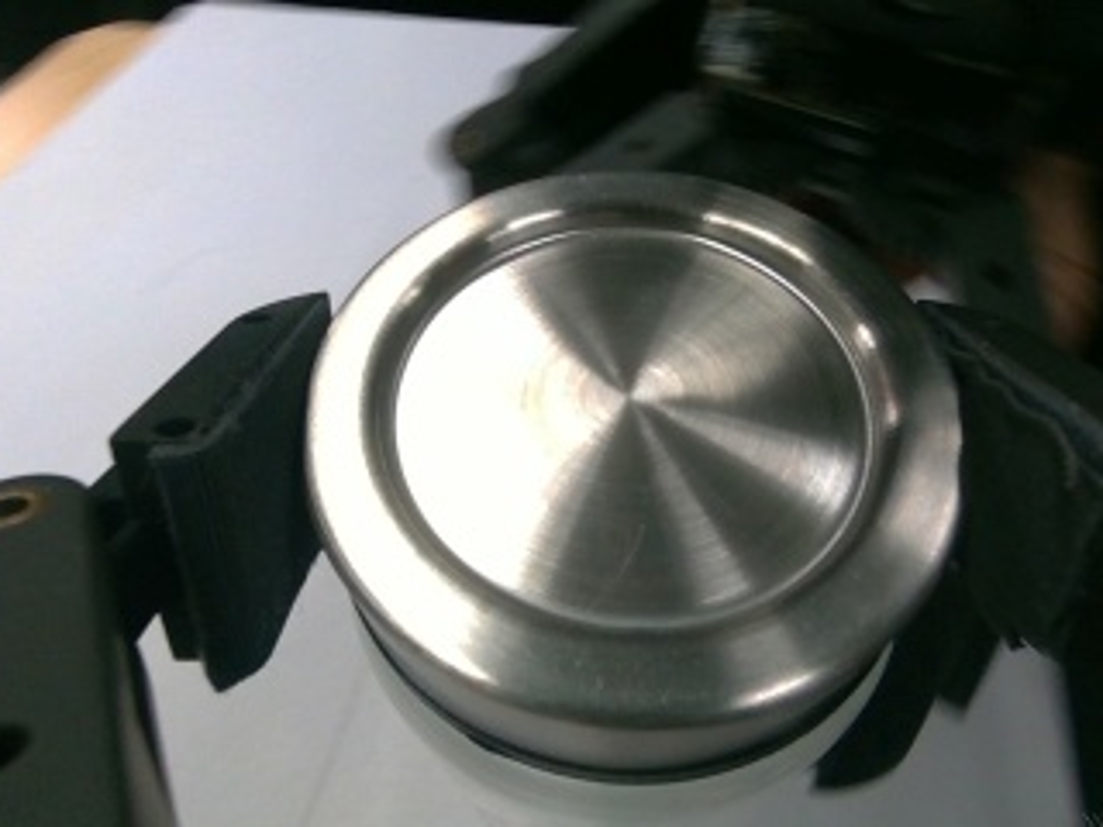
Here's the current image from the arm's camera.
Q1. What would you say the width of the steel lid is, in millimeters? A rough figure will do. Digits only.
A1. 67

